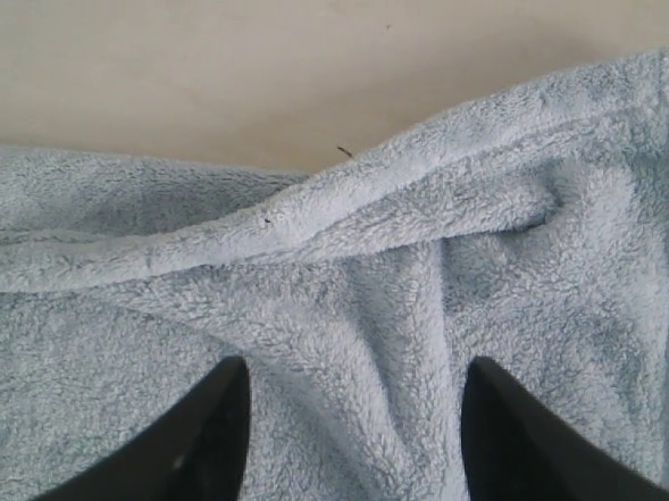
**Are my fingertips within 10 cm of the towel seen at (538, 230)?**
no

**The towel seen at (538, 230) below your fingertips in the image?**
no

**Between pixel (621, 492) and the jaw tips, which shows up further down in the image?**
pixel (621, 492)

